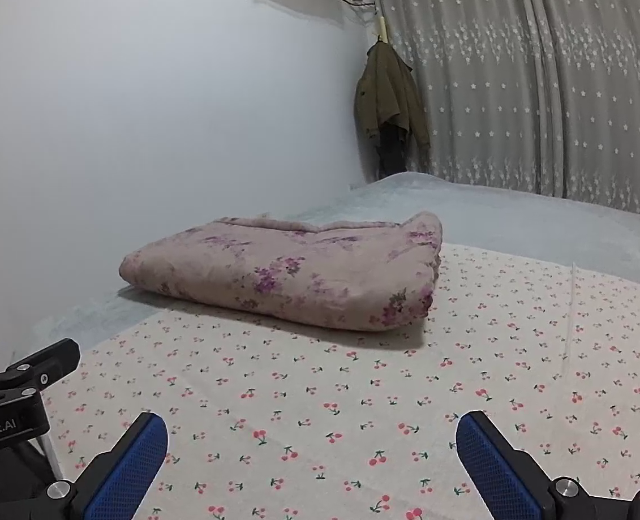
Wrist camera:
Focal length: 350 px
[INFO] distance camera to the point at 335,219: 104.7 centimeters
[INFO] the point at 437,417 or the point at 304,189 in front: the point at 437,417
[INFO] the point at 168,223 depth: 140.4 centimeters
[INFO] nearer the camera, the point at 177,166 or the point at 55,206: the point at 55,206
